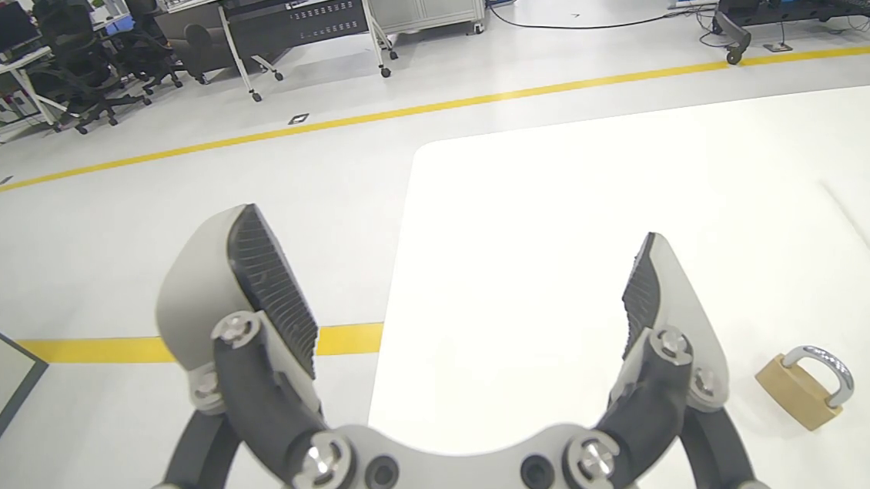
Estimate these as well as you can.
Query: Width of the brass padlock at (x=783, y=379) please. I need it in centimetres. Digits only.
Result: 4.5
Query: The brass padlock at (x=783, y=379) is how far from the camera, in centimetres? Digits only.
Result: 22.9
